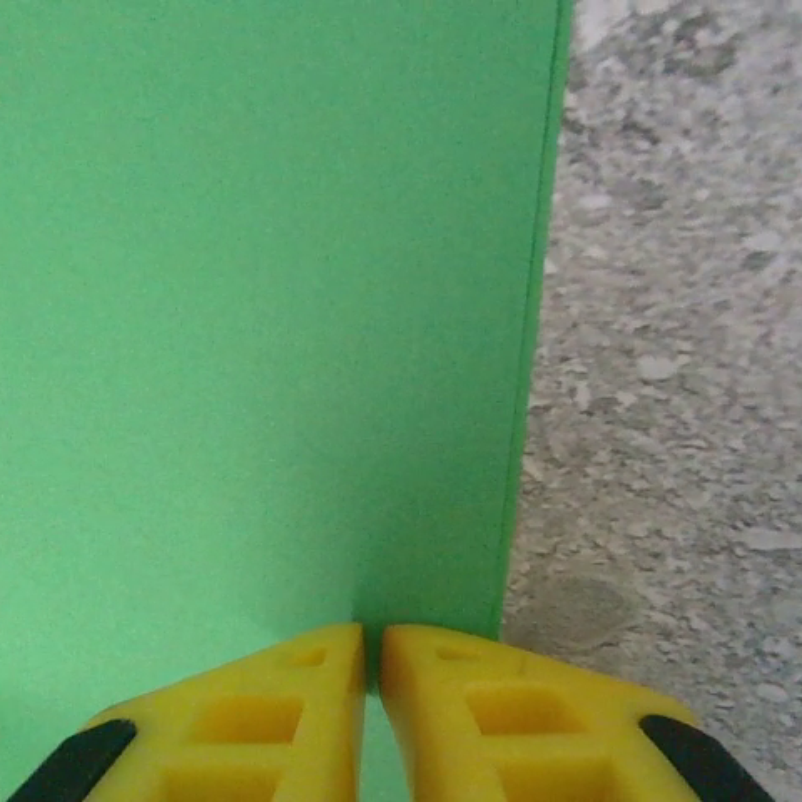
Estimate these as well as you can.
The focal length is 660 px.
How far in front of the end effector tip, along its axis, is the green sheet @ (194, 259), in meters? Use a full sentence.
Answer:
The approach-axis offset between the TCP and the green sheet is 0.010m.
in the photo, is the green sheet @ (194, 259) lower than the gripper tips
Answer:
No.
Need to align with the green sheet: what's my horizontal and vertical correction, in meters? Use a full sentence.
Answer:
To aim the arm at the green sheet, jog it 0.024m left and 0.054m up.
